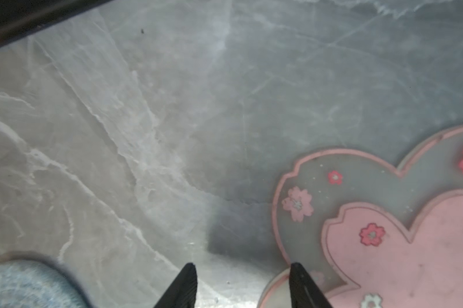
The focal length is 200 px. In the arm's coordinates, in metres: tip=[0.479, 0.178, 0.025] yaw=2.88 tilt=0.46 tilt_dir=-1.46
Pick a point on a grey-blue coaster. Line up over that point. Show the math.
Grey-blue coaster: at (27, 303)
Going straight down, the gripper lands at: (243, 262)
Error right in the image ~ -0.136 m
Error up in the image ~ -0.033 m
Image right, in the arm's axes = (cos(yaw), sin(yaw)) = (cos(2.88), sin(2.88)) = (-0.966, 0.259)
Image up, in the arm's axes = (-sin(yaw), cos(yaw)) = (-0.259, -0.966)
Move = error right * image right + error up * image up = -0.136 * (-0.966, 0.259) + (-0.033) * (-0.259, -0.966) = (0.140, -0.003) m
Target = tip + move = (0.479, 0.178) + (0.140, -0.003) = (0.619, 0.175) m
Length of the move = sqrt(0.140**2 + (-0.003)**2) = 0.140 m
Lined up before moving (within 0.02 m)? 0.140 >= 0.02, so no
